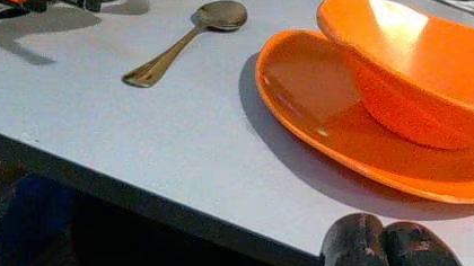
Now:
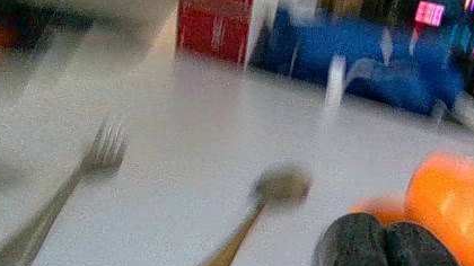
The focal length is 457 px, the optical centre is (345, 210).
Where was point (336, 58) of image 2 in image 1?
out of view
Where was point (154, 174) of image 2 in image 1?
out of view
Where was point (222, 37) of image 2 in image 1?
out of view
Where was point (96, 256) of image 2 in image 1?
[53, 49]
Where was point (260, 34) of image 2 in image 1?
out of view
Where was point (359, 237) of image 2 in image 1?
on the gripper
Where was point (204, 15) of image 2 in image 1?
out of view
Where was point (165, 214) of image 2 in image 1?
[112, 27]
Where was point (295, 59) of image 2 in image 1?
out of view
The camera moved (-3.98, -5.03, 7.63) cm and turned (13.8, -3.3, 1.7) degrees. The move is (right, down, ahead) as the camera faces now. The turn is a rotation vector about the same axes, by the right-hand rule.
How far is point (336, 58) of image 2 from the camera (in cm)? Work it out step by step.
In image 1: out of view, so can't triangulate
Estimated depth: about 80.2 cm
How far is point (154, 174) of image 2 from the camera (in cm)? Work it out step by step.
In image 1: out of view, so can't triangulate
Estimated depth: about 35.5 cm
